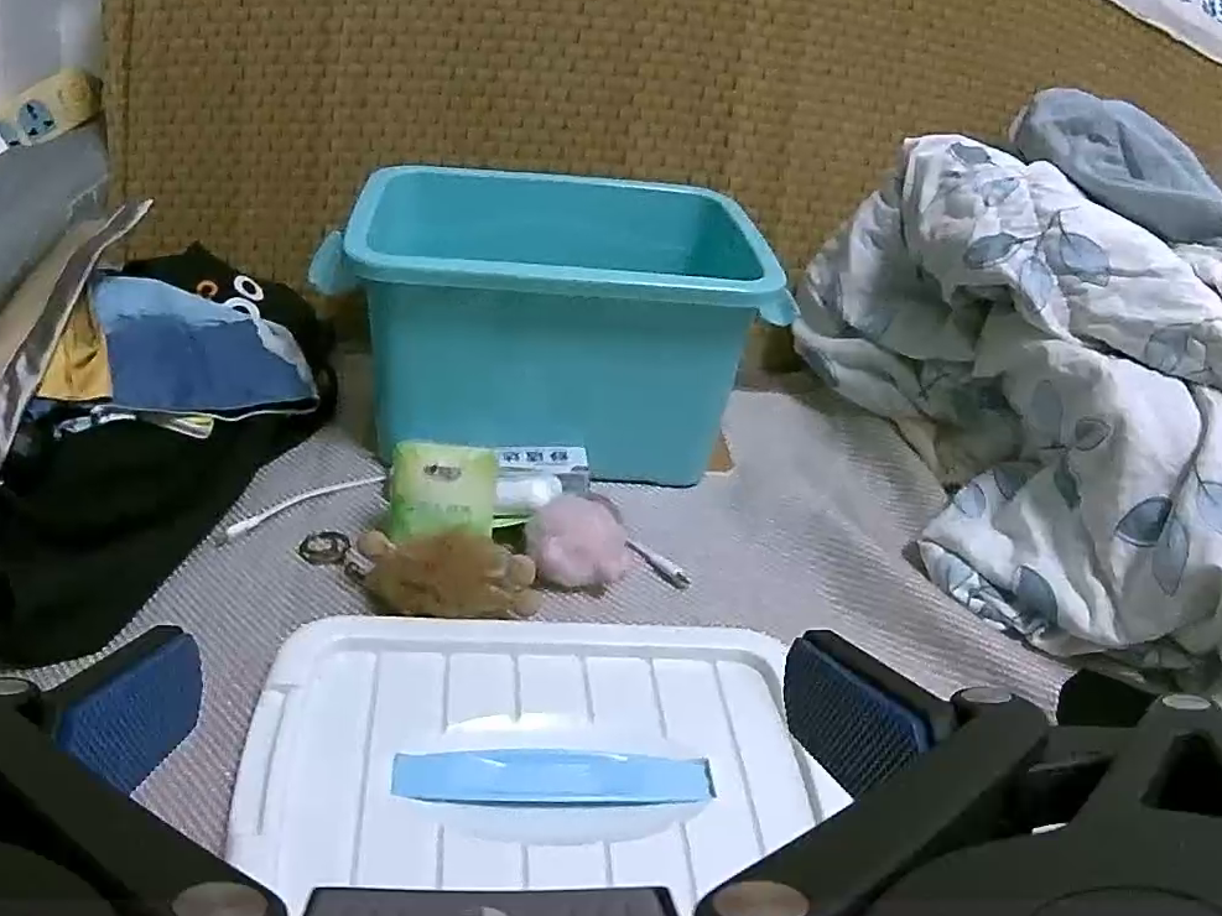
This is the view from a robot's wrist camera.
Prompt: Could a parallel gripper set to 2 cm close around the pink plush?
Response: nope

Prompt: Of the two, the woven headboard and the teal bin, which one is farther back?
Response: woven headboard

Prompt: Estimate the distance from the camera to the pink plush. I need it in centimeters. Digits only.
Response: 49.4

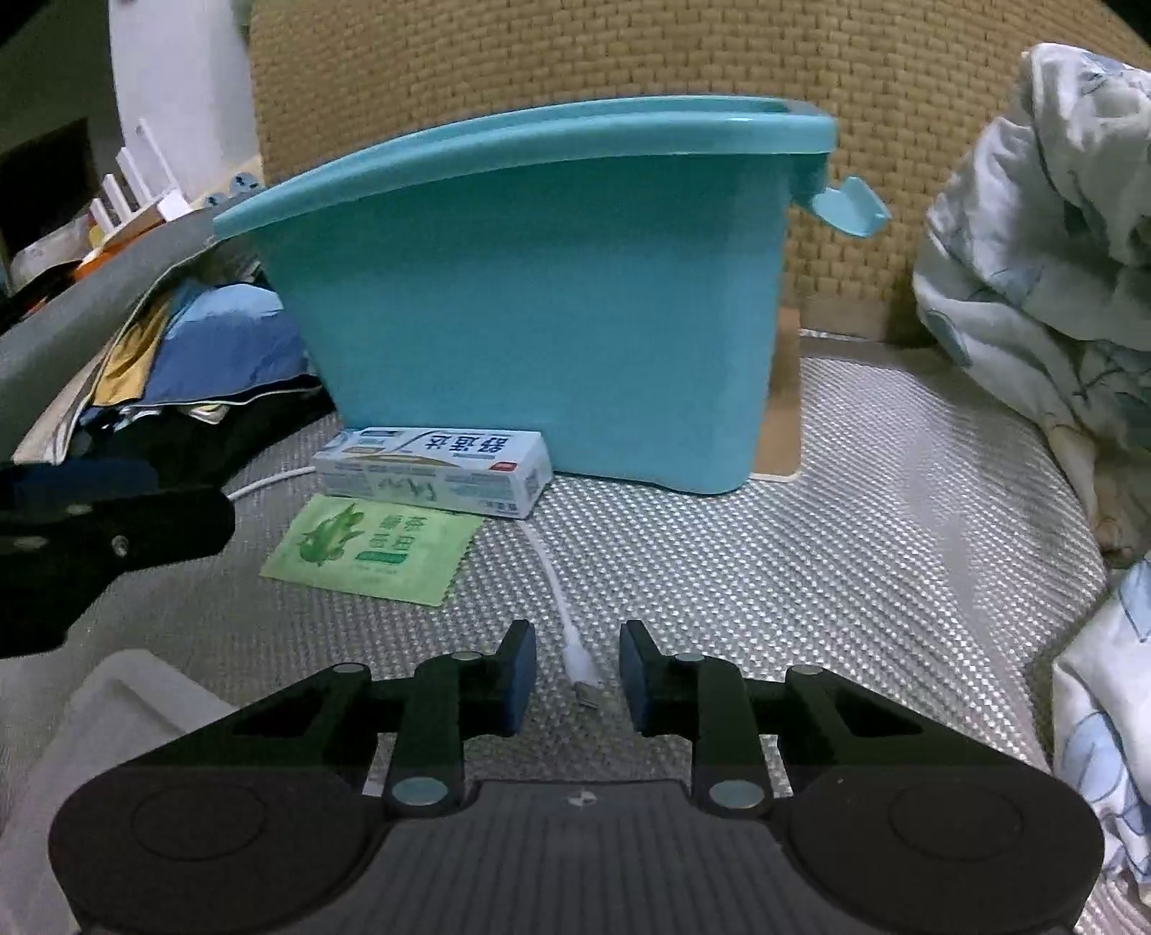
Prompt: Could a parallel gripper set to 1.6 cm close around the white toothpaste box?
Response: nope

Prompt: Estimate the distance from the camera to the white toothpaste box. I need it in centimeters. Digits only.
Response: 21.1

